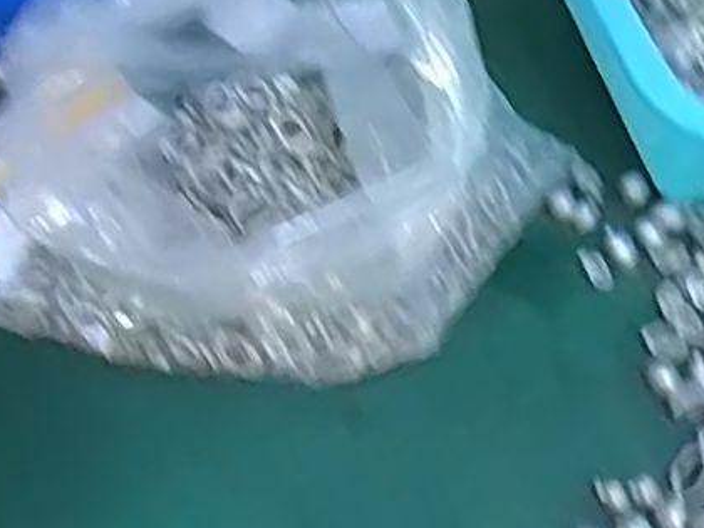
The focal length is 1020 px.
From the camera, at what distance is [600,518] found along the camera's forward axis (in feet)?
0.99

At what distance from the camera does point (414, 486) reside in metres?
0.31

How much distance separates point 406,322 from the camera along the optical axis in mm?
318

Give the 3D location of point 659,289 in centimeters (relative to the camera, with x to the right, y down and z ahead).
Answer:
(10.2, 0.8, 34.1)

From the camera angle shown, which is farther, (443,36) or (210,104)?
(210,104)

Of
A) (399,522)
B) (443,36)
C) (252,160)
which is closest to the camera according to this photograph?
(443,36)

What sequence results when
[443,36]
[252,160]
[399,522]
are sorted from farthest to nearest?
[252,160], [399,522], [443,36]

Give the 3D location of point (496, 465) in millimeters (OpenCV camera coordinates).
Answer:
(44, 61, 311)

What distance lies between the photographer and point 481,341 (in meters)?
0.34

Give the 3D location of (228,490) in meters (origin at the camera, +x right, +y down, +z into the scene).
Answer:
(-0.038, 0.069, 0.313)

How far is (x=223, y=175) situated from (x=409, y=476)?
11.3 cm

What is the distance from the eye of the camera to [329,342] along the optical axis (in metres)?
0.32

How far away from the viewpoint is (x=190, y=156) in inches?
13.51

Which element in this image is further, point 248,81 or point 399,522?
point 248,81

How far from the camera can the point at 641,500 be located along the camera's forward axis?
0.30m

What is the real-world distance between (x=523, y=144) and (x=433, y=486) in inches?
4.96

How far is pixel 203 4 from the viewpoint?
0.35m

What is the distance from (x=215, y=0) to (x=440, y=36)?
113 mm

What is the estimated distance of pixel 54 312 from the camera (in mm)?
324

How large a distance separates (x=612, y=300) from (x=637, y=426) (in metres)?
0.04

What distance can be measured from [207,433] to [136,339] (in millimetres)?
37

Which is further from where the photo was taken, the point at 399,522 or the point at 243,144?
the point at 243,144
